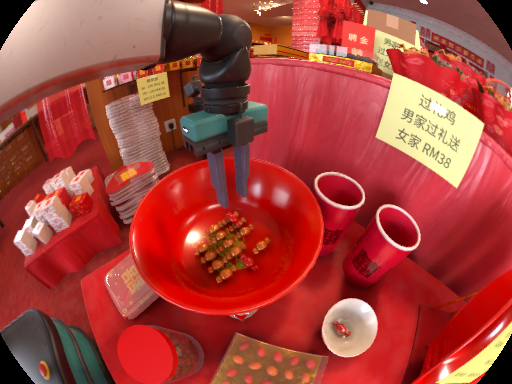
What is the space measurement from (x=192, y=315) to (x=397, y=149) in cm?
60.6

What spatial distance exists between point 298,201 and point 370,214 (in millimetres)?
324

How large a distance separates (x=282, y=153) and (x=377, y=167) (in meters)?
0.342

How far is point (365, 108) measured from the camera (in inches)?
14.08

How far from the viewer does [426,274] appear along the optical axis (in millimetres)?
302

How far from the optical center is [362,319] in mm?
240

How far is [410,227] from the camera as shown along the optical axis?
0.839 ft

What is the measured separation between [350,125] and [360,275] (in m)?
0.377

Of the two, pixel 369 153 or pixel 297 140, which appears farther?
pixel 297 140

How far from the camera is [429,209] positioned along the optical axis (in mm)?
318

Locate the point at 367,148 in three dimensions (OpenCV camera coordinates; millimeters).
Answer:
(301, -118, 401)

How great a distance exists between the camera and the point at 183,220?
398 mm

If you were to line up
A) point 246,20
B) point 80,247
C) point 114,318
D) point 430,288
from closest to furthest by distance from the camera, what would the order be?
point 114,318 < point 430,288 < point 80,247 < point 246,20

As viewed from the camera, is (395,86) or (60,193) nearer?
(395,86)

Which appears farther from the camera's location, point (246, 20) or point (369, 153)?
point (246, 20)

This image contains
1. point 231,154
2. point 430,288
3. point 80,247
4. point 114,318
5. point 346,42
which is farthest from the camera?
point 231,154

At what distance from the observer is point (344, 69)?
0.344 metres

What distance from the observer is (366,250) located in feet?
0.907

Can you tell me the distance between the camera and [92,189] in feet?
1.767

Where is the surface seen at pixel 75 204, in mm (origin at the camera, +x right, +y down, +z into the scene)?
(-664, 46, 404)

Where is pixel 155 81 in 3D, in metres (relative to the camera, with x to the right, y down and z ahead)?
(-0.481, -0.529, 0.633)

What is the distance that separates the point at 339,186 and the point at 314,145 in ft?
0.745

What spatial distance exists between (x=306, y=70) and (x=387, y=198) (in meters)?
0.444
